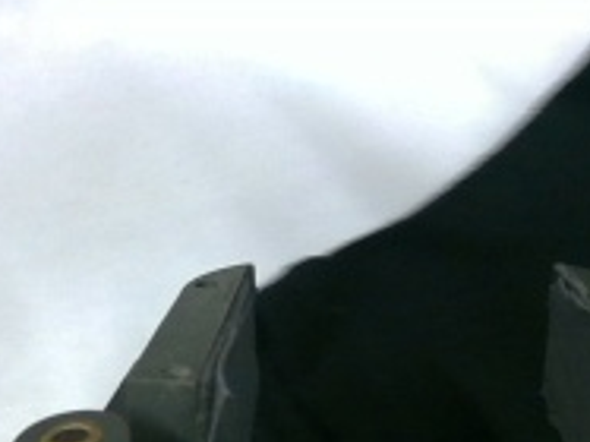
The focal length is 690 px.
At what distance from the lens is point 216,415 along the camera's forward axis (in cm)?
7.0

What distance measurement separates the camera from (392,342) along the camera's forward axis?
0.418ft

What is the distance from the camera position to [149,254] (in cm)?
15.8

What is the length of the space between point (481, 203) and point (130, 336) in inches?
3.23

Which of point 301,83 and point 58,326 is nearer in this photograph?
point 58,326

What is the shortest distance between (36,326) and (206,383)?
0.094 m

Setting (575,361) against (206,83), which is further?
(206,83)

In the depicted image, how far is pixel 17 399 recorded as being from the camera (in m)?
0.142

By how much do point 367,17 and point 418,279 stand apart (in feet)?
0.288

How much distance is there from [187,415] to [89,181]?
11.4 centimetres

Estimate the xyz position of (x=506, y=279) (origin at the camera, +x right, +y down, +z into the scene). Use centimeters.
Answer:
(4.2, 1.2, 13.4)

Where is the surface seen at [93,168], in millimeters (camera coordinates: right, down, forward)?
(-49, -12, 174)

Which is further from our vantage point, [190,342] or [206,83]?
[206,83]

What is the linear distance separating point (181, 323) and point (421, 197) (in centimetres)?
8.8

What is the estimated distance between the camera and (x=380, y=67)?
0.599 ft

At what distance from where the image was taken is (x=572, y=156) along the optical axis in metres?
0.155

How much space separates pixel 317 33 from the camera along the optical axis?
0.192 m

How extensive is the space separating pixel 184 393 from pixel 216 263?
0.087m

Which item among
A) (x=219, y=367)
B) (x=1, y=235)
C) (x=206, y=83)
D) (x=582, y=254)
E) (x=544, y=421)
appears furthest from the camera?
(x=206, y=83)

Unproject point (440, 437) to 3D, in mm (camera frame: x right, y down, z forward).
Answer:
(24, 36, 110)

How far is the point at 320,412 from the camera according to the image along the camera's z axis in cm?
11.9

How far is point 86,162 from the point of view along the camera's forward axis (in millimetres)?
176

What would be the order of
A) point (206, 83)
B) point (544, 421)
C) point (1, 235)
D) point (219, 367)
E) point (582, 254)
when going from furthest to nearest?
point (206, 83) → point (1, 235) → point (582, 254) → point (544, 421) → point (219, 367)
